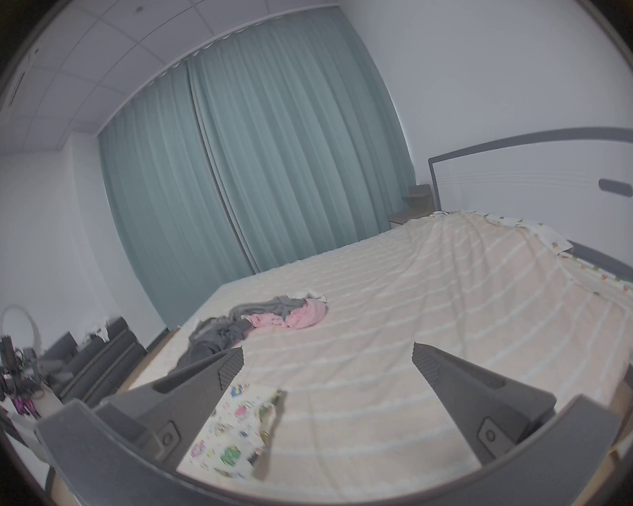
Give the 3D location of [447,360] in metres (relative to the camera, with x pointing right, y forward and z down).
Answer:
(0.057, 0.060, 0.046)

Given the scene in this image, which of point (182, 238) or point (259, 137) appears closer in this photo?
point (259, 137)

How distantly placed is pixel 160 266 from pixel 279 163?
1.715m

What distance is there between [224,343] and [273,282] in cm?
57.6

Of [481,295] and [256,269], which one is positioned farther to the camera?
[256,269]

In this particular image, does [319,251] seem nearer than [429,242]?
No

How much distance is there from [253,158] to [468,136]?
1592mm

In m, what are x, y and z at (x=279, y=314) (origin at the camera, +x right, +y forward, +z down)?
(-0.146, 0.681, 0.240)

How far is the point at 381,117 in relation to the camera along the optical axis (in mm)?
1387

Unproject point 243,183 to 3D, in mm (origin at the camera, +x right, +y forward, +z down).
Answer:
(-648, 1498, -614)

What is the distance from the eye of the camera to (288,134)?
1.397 metres

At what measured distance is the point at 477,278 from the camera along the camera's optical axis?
1.484ft

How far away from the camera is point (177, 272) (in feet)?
5.608

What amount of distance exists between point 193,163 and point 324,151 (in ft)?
4.040

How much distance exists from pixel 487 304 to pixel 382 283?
15.38 inches

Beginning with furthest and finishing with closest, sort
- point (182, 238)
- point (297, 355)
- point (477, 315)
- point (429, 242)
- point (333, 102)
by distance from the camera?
1. point (182, 238)
2. point (333, 102)
3. point (429, 242)
4. point (297, 355)
5. point (477, 315)

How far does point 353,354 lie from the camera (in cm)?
42.9

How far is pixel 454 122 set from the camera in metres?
0.796

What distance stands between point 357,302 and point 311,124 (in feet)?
4.893

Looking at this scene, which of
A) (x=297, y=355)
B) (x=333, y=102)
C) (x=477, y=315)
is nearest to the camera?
(x=477, y=315)

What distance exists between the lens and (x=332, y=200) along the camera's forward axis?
1.553m

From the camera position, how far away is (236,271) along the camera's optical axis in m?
1.699

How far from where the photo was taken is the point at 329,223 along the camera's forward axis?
160.0 cm
